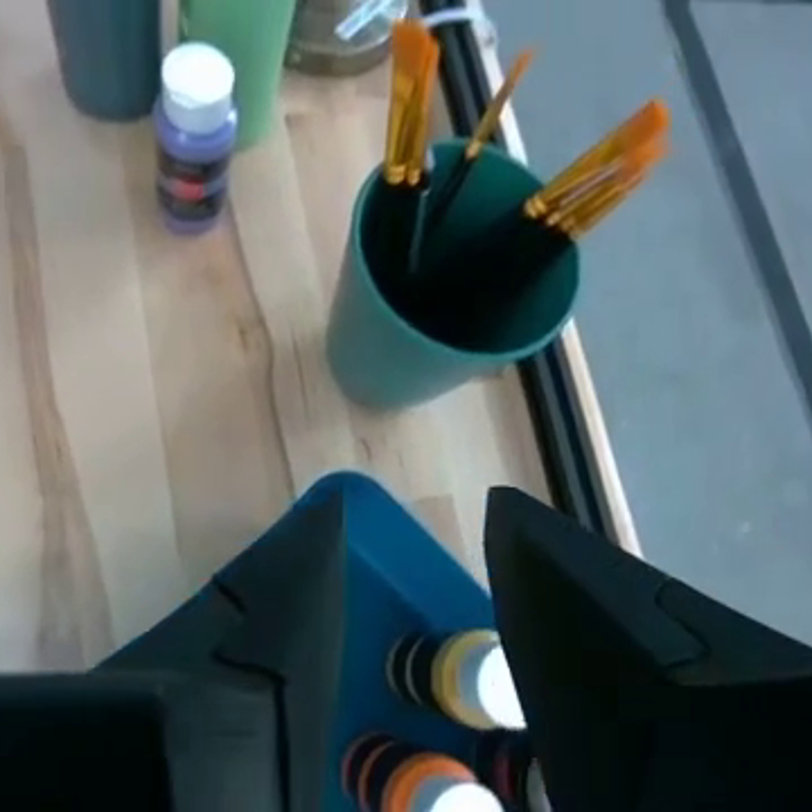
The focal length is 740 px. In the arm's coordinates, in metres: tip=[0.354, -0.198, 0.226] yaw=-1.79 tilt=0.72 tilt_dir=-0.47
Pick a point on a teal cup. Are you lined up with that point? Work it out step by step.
Teal cup: pixel (398, 368)
Going straight down, the gripper lands at: (276, 614)
Gap right in the image ≈ 0.034 m
Gap up in the image ≈ 0.086 m
Image right, in the arm's axes = (cos(yaw), sin(yaw)) = (cos(-1.79), sin(-1.79)) = (-0.217, -0.976)
Image up, in the arm's axes = (-sin(yaw), cos(yaw)) = (0.976, -0.217)
Move = gap right × image right + gap up × image up = 0.034 × (-0.217, -0.976) + 0.086 × (0.976, -0.217) = (0.077, -0.052) m
New position = tip + move = (0.354, -0.198) + (0.077, -0.052) = (0.431, -0.250) m
Distance to move = √(0.077² + (-0.052)²) = 0.093 m
Lined up (within 0.02 m)? 0.093 ≥ 0.02, so no
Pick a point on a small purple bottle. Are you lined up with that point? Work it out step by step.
Small purple bottle: pixel (192, 111)
Going straight down, the gripper lands at: (276, 614)
Gap right in the image ≈ -0.049 m
Gap up in the image ≈ 0.180 m
Image right, in the arm's axes = (cos(yaw), sin(yaw)) = (cos(-1.79), sin(-1.79)) = (-0.217, -0.976)
Image up, in the arm's axes = (-sin(yaw), cos(yaw)) = (0.976, -0.217)
Move = gap right × image right + gap up × image up = -0.049 × (-0.217, -0.976) + 0.180 × (0.976, -0.217) = (0.186, 0.009) m
New position = tip + move = (0.354, -0.198) + (0.186, 0.009) = (0.540, -0.189) m
Distance to move = √(0.186² + 0.009²) = 0.186 m
Lined up (within 0.02 m)? 0.186 ≥ 0.02, so no
